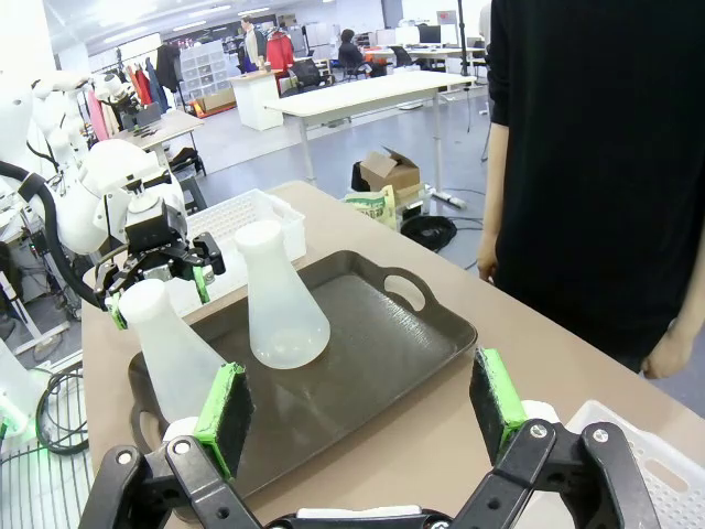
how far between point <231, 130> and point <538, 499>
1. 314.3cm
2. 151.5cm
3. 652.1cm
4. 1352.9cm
3
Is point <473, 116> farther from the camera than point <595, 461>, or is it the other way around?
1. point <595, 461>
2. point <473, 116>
2
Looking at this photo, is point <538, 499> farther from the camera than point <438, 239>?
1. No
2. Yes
1
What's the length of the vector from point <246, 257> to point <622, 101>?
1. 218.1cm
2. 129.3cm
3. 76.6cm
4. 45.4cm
4
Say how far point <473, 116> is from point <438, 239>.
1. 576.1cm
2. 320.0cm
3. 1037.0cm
2
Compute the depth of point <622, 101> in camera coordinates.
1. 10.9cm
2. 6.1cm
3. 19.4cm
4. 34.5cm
4
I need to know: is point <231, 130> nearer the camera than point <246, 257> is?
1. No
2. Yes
1
